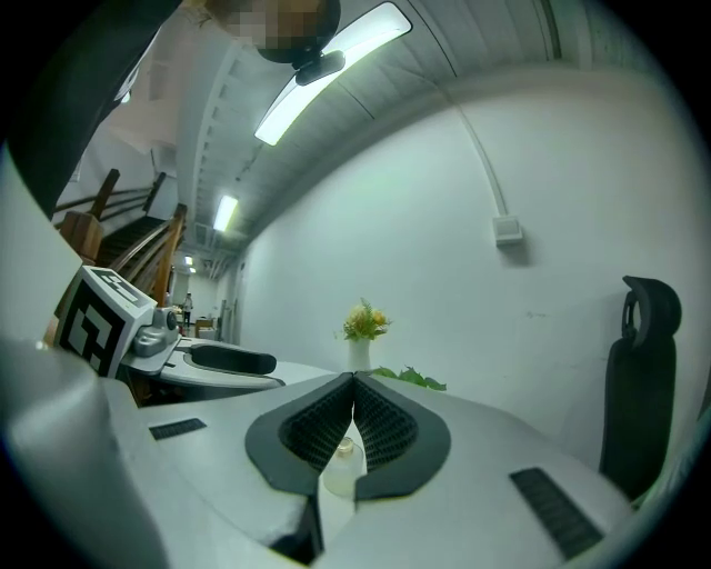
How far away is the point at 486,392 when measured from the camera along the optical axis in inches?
14.92

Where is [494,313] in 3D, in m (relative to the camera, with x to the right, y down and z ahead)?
(0.419, 0.090, 0.416)

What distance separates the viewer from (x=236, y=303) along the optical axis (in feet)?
8.415

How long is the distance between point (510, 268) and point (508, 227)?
0.125 meters

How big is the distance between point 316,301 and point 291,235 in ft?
2.539

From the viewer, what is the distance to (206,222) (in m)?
2.357

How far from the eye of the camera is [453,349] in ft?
1.566

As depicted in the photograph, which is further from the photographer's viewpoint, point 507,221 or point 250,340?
point 250,340

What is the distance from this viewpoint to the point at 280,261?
57.85 inches

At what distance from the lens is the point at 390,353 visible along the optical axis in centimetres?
62.2

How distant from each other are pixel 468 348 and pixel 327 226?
1.012 meters

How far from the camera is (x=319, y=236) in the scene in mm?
1102

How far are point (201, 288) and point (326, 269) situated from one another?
5226mm

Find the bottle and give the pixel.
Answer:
(340, 452)

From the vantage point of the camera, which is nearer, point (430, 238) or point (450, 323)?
point (450, 323)

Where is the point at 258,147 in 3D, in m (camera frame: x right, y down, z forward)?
(-0.960, -1.339, 1.208)

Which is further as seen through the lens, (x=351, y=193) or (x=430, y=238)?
(x=351, y=193)

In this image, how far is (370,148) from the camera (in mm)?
926
